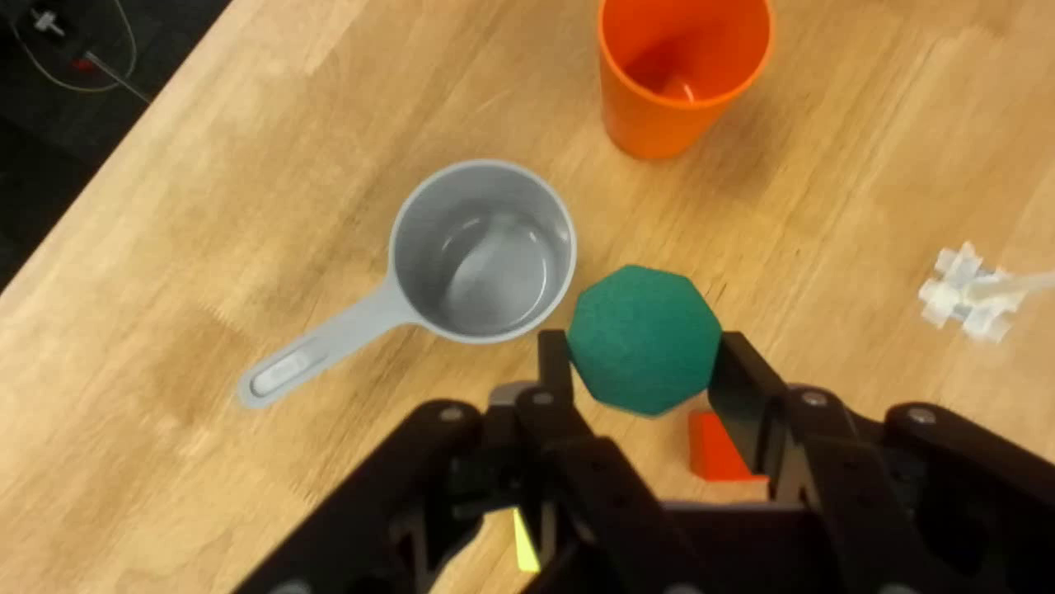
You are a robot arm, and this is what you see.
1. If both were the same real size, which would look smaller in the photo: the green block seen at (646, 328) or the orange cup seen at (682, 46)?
The orange cup
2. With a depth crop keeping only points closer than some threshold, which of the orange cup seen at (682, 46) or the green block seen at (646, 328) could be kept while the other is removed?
The green block
